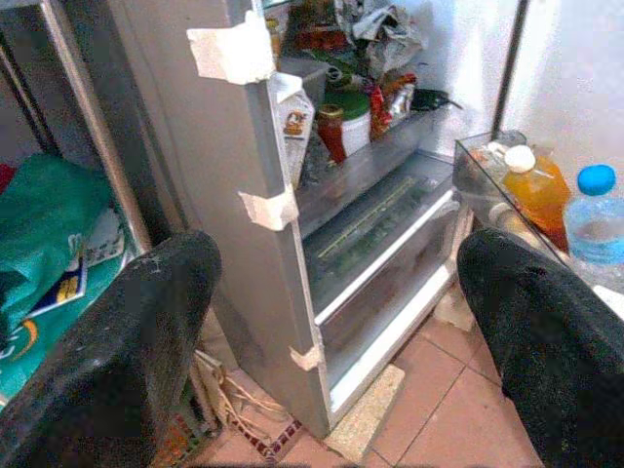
[INFO] pixel 536,421 distance from lens: 70 millimetres
[INFO] spatial distance pixel 298,51 to pixel 340,219: 296 millimetres
[INFO] pixel 92,311/pixel 340,219 farther from lens: pixel 340,219
[INFO] lens-to-pixel 152,160 distance: 490 millimetres
[INFO] est. distance pixel 92,311 to pixel 152,160: 466 millimetres
[INFO] further back: pixel 138,441 or pixel 298,51: pixel 298,51
